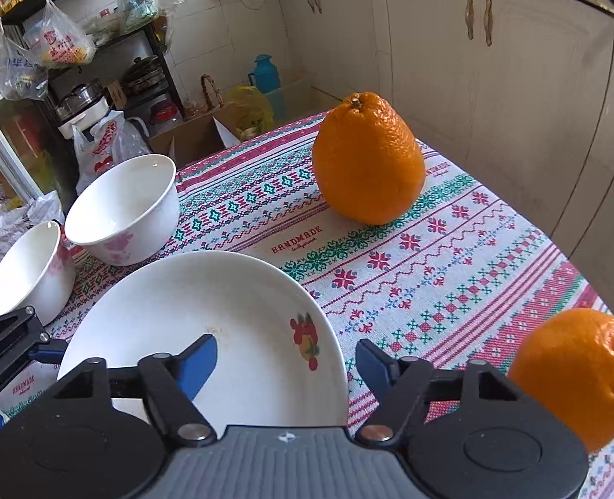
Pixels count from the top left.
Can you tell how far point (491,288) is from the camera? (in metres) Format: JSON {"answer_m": 0.18}
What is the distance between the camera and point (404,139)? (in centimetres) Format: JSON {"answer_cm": 18}
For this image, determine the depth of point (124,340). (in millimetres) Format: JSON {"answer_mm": 175}
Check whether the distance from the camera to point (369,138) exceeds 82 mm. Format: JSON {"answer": true}
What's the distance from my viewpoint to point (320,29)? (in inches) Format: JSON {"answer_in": 47}
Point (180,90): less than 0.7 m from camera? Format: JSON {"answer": false}
